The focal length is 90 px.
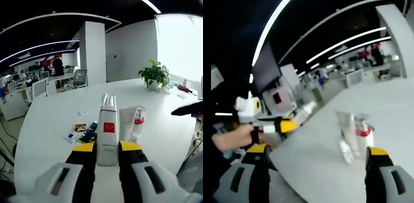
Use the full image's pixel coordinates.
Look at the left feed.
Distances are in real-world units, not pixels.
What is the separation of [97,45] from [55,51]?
12.867 ft

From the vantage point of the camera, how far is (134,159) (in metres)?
0.063

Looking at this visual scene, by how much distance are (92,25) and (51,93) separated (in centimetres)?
252.7

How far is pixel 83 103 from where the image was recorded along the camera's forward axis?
2.264 feet

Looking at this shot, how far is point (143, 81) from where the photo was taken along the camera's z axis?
4.310ft

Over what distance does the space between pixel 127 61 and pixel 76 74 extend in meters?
1.812

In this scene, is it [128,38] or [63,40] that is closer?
[128,38]

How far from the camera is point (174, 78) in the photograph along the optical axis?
165.0cm

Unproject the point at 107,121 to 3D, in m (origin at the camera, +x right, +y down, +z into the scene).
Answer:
(0.009, 0.027, 0.121)

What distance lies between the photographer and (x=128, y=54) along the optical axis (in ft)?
8.750

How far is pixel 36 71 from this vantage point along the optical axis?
3.820 metres

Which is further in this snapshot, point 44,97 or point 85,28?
point 85,28

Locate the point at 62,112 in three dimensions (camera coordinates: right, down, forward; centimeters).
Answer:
(-27.2, 7.8, 58.1)

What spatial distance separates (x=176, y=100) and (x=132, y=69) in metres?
2.388

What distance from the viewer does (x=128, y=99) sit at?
28.42 inches

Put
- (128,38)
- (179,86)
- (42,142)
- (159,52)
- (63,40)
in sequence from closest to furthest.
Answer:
(42,142), (179,86), (159,52), (128,38), (63,40)

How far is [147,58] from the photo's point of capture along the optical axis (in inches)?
84.78
